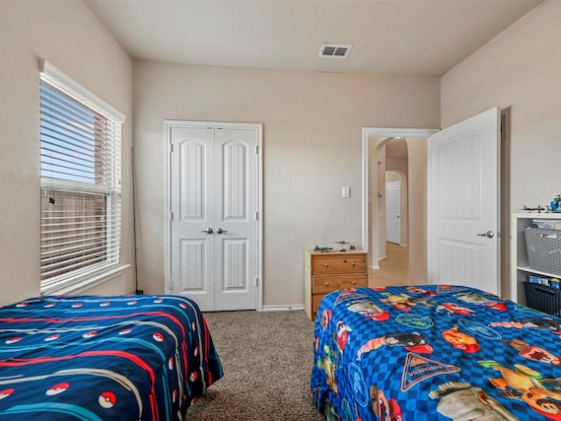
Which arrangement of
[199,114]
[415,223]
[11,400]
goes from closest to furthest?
[11,400]
[199,114]
[415,223]

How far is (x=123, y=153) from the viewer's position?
3.02 m

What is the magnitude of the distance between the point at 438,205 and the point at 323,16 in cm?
226

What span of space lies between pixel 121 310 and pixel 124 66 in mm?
2639

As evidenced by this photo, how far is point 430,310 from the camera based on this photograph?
1.36 metres

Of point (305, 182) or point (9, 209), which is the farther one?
point (305, 182)

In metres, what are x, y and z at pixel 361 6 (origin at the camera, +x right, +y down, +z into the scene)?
(0.63, -1.60, 2.32)

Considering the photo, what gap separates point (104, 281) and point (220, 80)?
2368 mm

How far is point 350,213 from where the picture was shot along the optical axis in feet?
11.6

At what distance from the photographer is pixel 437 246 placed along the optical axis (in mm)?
3317

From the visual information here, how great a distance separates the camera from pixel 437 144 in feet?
11.0

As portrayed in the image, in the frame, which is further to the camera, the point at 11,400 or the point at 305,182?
the point at 305,182

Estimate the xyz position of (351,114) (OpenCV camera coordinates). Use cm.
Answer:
(84, -114, 351)

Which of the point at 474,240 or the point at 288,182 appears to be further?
the point at 288,182

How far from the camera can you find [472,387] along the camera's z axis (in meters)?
0.77

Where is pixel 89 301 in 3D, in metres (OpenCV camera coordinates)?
(-1.06, 0.50, 1.64)

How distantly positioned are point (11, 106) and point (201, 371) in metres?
1.75

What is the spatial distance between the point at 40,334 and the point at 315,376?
4.32 feet

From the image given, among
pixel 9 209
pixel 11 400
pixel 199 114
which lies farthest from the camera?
pixel 199 114

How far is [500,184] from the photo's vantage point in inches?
105

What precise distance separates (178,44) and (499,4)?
2764mm

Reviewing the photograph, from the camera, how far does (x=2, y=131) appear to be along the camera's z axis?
5.08 feet

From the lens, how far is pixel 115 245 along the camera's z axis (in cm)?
290
